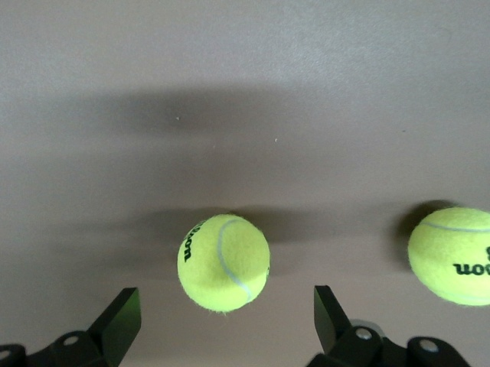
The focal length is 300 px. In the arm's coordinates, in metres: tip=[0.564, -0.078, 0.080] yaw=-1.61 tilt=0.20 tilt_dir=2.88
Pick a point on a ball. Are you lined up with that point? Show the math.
Ball: pixel (223, 258)
Where the gripper would land: (230, 267)
Offset right in the image ≈ -0.005 m
Offset up in the image ≈ 0.005 m
Image right, in the arm's axes = (cos(yaw), sin(yaw)) = (cos(-1.61), sin(-1.61)) = (-0.039, -0.999)
Image up, in the arm's axes = (-sin(yaw), cos(yaw)) = (0.999, -0.039)
Move = offset right * image right + offset up * image up = -0.005 * (-0.039, -0.999) + 0.005 * (0.999, -0.039) = (0.005, 0.005) m
Goal = tip + move = (0.564, -0.078) + (0.005, 0.005) = (0.569, -0.073) m
Length of the move = sqrt(0.005^2 + 0.005^2) = 0.007 m
Lined up (within 0.02 m)? 0.007 < 0.02, so yes
